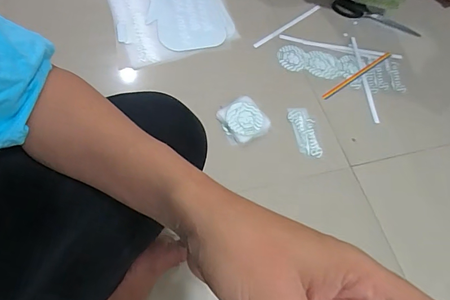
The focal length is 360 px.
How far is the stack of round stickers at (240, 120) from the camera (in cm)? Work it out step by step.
Endpoints: (224, 132), (262, 110)
Actual size ≈ 8.3 cm
Apparent size = √((262 - 224)² + (132 - 110)²) = 44 px
Depth = focal length × actual size / apparent size = 360 × 8.3 / 44 = 67.9 cm
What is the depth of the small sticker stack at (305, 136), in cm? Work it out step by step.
Endpoints: (296, 108), (315, 158)
Actual size ≈ 10.3 cm
Apparent size = √((315 - 296)² + (158 - 108)²) = 53 px
Depth = focal length × actual size / apparent size = 360 × 10.3 / 53 = 70.0 cm
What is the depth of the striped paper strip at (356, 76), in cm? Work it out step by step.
Endpoints: (322, 98), (389, 53)
Actual size ≈ 17.4 cm
Apparent size = √((389 - 322)² + (98 - 53)²) = 81 px
Depth = focal length × actual size / apparent size = 360 × 17.4 / 81 = 77.3 cm
